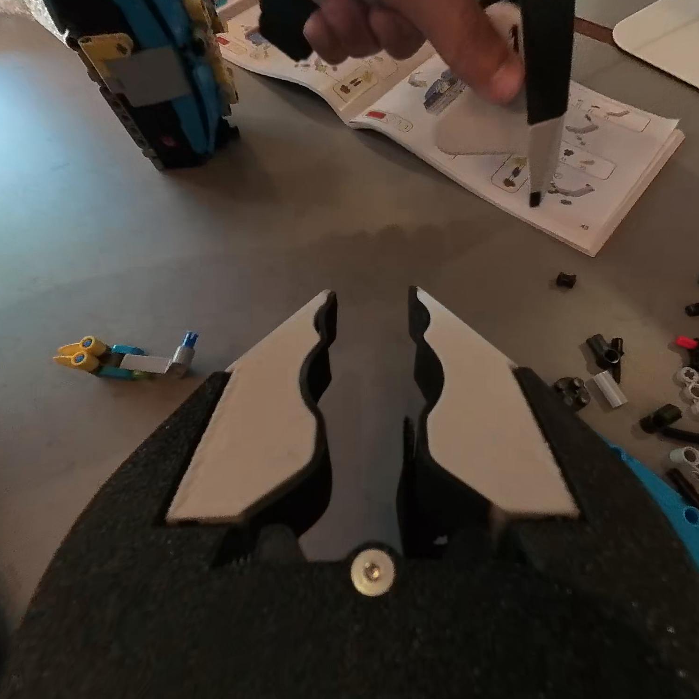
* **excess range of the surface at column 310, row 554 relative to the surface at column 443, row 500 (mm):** 88
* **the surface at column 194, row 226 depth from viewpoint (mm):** 239
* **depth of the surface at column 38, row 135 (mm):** 292
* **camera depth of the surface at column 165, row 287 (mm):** 222
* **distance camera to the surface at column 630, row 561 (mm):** 55
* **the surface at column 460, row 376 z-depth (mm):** 90
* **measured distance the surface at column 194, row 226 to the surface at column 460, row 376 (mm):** 210
